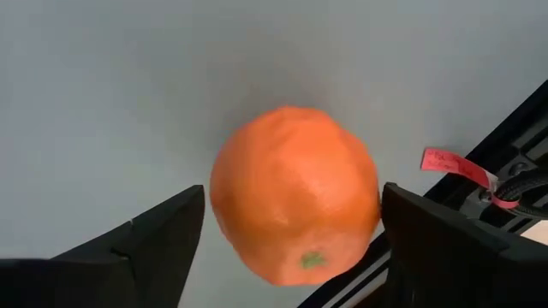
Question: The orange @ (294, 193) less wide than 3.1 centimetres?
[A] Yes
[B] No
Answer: [B] No

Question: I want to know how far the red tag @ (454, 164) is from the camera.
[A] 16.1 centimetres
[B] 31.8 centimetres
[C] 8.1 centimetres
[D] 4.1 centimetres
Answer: [A] 16.1 centimetres

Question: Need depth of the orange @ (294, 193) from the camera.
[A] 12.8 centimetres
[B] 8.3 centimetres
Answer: [B] 8.3 centimetres

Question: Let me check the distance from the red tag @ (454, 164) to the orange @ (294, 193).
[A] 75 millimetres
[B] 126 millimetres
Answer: [B] 126 millimetres

